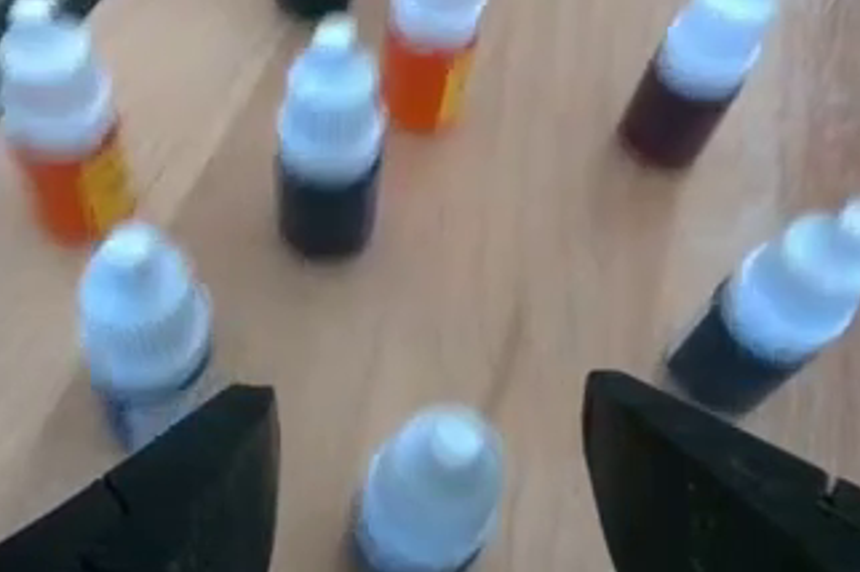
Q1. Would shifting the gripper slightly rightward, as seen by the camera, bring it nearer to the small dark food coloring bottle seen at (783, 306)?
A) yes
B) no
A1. A

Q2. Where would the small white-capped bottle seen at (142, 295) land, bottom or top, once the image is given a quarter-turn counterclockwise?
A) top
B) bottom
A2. B

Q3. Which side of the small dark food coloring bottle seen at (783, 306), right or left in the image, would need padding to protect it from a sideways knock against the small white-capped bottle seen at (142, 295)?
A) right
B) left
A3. B

